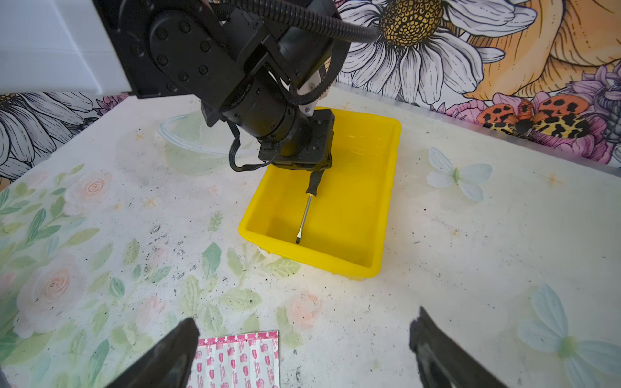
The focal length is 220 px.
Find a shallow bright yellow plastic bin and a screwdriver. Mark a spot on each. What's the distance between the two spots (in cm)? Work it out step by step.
Shallow bright yellow plastic bin: pixel (341, 244), depth ≈ 33.0 cm
Screwdriver: pixel (311, 186), depth ≈ 34.9 cm
Offset across the image ≈ 9.5 cm
Depth offset = 34.9 − 33.0 = 1.9 cm
Total distance = √(offset across the image² + depth offset²) = √(9.5² + 1.9²) = 9.7 cm
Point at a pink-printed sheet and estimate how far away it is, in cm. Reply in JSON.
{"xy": [234, 360], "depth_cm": 27.5}
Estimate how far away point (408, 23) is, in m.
0.386
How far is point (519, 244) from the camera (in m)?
0.312
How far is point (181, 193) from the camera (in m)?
0.405
